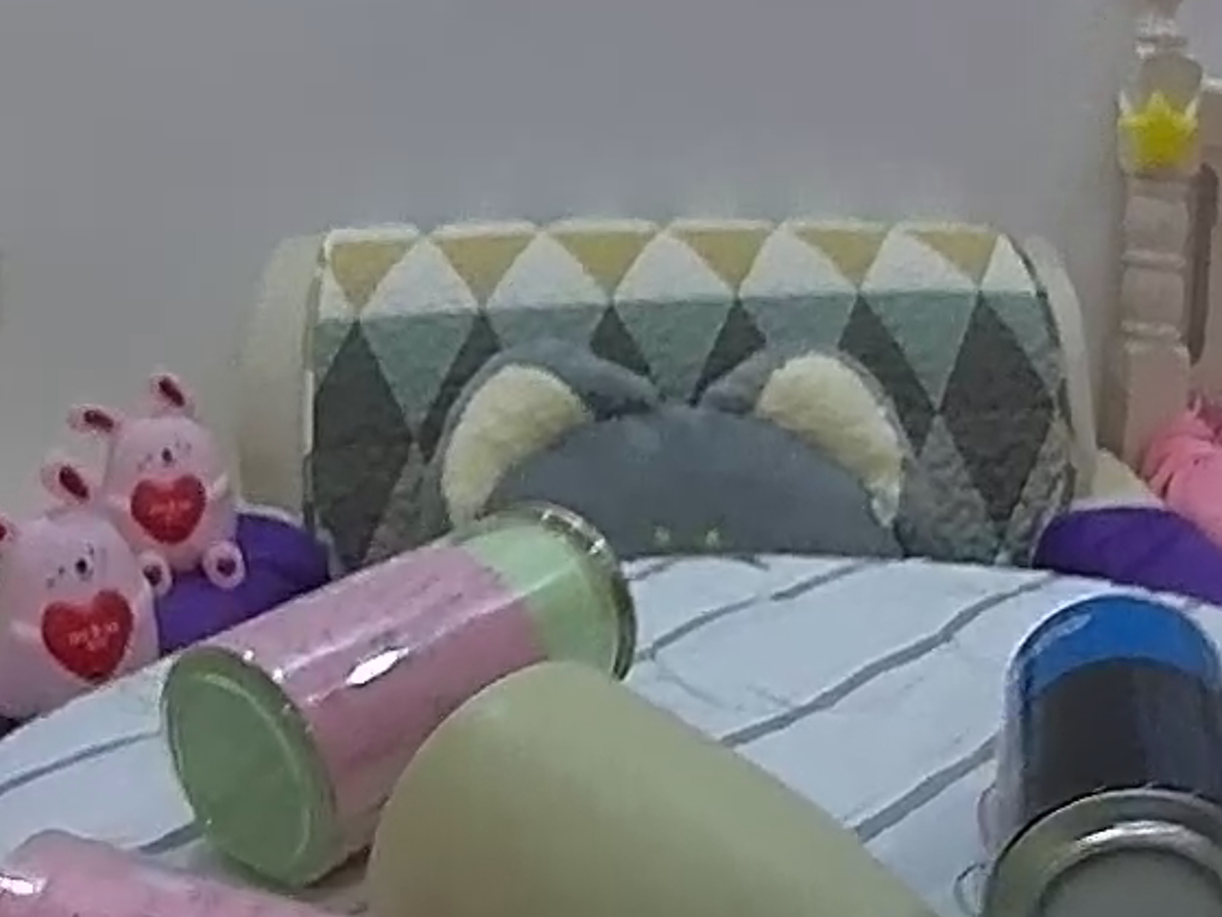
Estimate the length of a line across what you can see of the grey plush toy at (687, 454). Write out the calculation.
Physical size ≈ 37.1 cm
Opposite edges: (441, 454), (904, 454)
Size in pixels = 904 − 441 = 463 px
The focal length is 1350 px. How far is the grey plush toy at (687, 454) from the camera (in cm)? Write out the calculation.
Distance from the camera = focal length × physical size / size in pixels = 1350 × 37.1 / 463 = 108.2 cm
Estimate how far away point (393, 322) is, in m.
1.151
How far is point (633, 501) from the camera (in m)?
1.012
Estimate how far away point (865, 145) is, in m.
1.229
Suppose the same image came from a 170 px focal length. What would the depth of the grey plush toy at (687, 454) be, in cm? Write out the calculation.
Distance from the camera = focal length × physical size / size in pixels = 170 × 37.1 / 463 = 13.6 cm
